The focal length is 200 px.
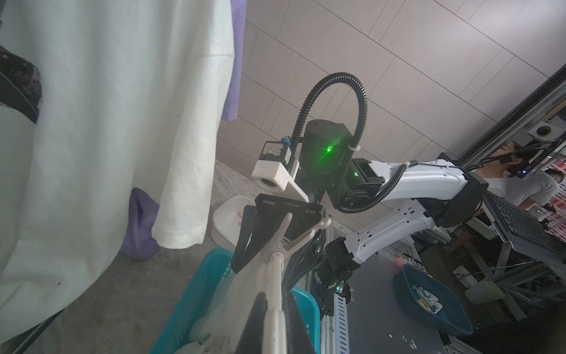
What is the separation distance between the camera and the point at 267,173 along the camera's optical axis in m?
0.22

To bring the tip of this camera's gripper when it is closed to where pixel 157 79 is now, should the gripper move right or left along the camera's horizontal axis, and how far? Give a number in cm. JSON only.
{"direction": "left", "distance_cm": 11.1}

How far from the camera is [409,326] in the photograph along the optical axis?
0.63m

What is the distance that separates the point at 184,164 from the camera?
194 millimetres

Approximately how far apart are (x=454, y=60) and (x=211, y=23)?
72.7cm

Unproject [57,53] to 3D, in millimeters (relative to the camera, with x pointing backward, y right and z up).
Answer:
(-151, -166, 95)

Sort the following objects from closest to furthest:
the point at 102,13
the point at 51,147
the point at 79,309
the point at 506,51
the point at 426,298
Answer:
the point at 102,13
the point at 51,147
the point at 79,309
the point at 506,51
the point at 426,298

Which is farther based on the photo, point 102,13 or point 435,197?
point 435,197

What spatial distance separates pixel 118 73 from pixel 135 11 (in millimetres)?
47

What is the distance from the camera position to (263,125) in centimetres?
75.7

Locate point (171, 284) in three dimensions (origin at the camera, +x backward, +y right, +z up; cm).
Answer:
(-41.9, -21.9, -19.6)

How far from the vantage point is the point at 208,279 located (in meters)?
0.40

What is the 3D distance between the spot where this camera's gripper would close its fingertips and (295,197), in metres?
0.16

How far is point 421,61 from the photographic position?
579mm

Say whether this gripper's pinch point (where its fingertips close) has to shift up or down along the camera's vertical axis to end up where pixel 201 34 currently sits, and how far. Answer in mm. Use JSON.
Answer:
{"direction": "up", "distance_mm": 166}

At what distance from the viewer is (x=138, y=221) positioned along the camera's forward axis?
38.8cm

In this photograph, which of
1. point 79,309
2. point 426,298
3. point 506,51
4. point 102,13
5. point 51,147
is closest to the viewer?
point 102,13

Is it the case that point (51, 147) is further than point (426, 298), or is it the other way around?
point (426, 298)

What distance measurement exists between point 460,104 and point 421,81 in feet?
0.46

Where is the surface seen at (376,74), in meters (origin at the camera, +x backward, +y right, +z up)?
(-0.614, 0.314, 0.324)

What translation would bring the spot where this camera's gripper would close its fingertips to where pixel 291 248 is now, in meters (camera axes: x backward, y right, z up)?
(-0.111, 0.018, -0.011)

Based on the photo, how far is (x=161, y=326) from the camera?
1.202 ft

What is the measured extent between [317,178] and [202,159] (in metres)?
0.16

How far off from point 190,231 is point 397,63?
0.71 metres

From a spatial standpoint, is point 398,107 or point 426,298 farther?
point 426,298

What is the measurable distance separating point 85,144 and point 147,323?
324mm

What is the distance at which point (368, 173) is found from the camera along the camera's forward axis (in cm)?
34.9
